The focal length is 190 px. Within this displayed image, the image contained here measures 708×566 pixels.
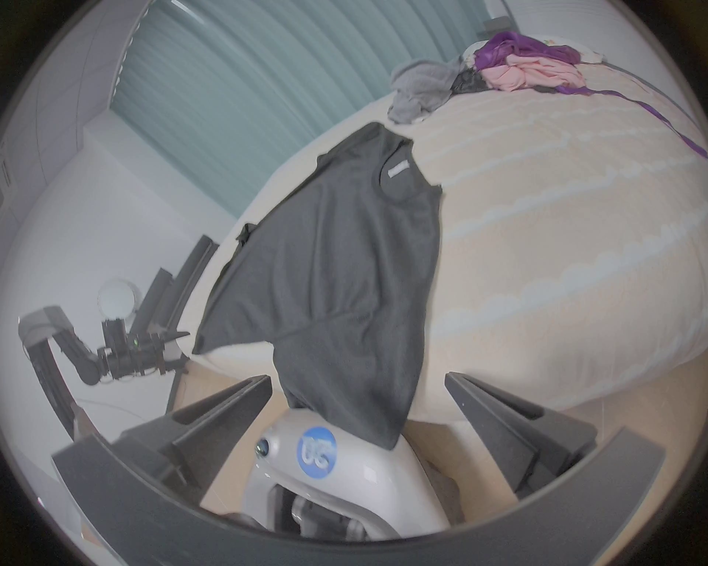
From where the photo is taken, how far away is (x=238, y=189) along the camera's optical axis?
194.8 centimetres

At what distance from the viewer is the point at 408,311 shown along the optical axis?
0.429 feet

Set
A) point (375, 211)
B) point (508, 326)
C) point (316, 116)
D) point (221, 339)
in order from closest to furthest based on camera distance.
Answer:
point (508, 326)
point (375, 211)
point (221, 339)
point (316, 116)

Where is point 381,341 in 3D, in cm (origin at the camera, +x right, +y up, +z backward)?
(2.0, -4.2, -13.2)

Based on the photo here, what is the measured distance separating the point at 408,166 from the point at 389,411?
28.3cm

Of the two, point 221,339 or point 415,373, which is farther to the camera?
point 221,339

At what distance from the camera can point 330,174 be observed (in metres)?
0.392

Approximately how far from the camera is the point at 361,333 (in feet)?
0.469

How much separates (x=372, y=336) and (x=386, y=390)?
0.040m

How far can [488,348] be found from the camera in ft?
0.317

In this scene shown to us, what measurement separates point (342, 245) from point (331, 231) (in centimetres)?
4.5

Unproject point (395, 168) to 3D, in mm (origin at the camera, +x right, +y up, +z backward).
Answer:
(61, 167, -252)

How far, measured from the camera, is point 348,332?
0.150 metres

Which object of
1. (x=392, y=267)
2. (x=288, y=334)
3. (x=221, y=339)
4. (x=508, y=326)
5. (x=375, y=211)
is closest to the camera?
(x=508, y=326)

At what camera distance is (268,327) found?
0.224m

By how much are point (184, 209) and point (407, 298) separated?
2832mm

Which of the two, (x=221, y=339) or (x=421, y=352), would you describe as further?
(x=221, y=339)

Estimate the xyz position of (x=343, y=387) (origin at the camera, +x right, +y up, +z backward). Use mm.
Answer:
(-8, -77, -131)

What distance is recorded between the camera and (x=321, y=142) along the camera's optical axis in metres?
0.870

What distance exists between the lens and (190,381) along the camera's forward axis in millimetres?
1463

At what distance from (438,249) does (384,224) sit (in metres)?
0.072

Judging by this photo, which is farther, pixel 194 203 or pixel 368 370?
pixel 194 203

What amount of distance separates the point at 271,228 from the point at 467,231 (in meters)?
0.423
